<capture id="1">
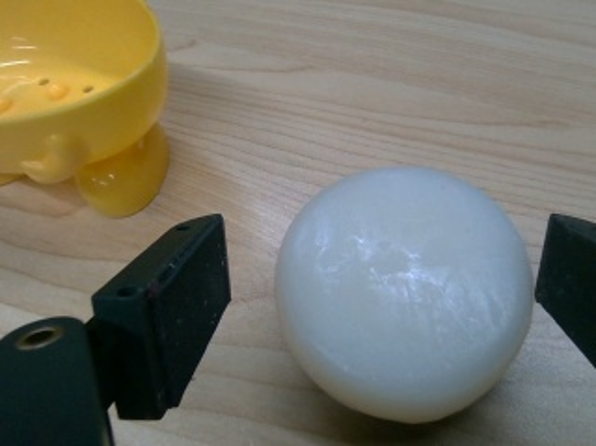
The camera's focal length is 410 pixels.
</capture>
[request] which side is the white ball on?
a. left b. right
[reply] b. right
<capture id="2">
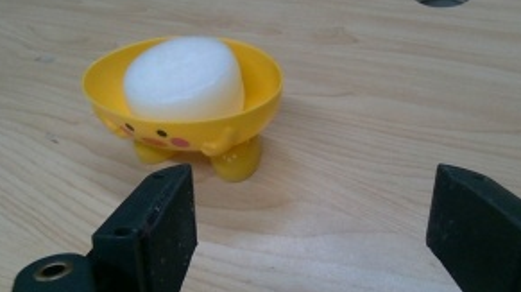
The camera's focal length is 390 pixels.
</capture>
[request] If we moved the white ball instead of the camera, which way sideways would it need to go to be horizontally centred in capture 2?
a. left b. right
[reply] b. right
